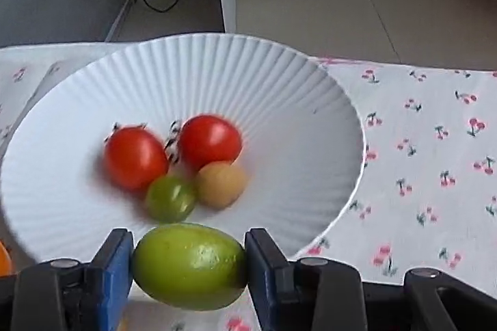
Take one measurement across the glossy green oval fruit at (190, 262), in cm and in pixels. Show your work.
Real size ≈ 2.5 cm
Edge pixels: (180, 309), (199, 224)
Size in pixels = √((199 − 180)² + (309 − 224)²) = 87 px
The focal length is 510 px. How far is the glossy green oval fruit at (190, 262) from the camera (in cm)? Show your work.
Distance from the camera = focal length × real size ÷ size in pixels = 510 × 2.5 ÷ 87 = 14.7 cm
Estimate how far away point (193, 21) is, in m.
1.134
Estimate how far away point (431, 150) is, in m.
0.306
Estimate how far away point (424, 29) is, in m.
1.002
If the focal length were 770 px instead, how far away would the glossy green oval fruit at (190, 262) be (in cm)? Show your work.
Distance from the camera = focal length × real size ÷ size in pixels = 770 × 2.5 ÷ 87 = 22.1 cm
